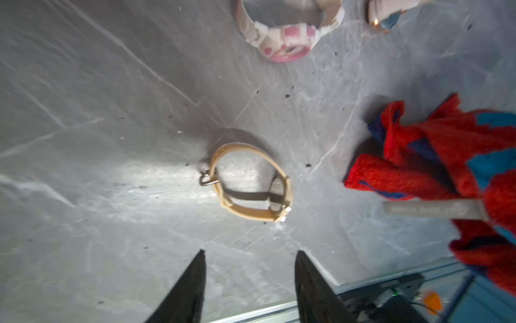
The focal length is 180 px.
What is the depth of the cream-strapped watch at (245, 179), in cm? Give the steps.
Real size ≈ 7.9 cm
Edge pixels: (211, 159), (291, 208)
Apparent size = √((291 - 211)² + (208 - 159)²) = 94 px
Depth = focal length · real size / apparent size = 180 · 7.9 / 94 = 15.1 cm
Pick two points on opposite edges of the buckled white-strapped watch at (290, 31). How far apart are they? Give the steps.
Real size ≈ 5.8 cm
Edge pixels: (241, 31), (330, 31)
Apparent size = 330 - 241 = 89 px
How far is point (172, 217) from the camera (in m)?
0.152
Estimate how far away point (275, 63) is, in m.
0.137
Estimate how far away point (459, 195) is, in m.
0.129
